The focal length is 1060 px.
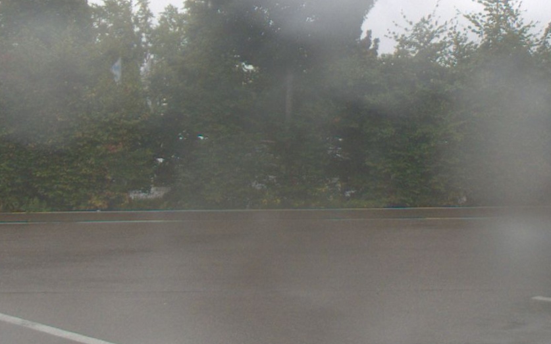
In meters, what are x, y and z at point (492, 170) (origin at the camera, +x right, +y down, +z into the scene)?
(3.56, -0.03, 17.40)

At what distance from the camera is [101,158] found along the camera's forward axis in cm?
1736

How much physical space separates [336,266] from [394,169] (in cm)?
699

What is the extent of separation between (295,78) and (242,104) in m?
1.21

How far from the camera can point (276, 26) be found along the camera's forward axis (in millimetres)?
17317

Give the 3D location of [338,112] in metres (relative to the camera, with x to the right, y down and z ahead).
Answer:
(1.06, -0.95, 17.83)

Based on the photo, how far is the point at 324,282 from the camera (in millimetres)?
9545

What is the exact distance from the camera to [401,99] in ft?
56.4

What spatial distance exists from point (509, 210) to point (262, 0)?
16.6 feet

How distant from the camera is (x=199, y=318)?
26.0 ft

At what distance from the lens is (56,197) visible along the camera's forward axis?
17.4 metres

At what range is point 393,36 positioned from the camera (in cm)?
1806

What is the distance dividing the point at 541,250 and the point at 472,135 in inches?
247

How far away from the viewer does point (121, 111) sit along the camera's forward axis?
17.8 metres

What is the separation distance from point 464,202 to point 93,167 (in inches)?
241

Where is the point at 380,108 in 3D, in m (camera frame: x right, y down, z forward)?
(1.72, -0.99, 17.49)

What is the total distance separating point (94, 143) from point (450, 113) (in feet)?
19.3

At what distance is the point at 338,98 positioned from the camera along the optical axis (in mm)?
18046
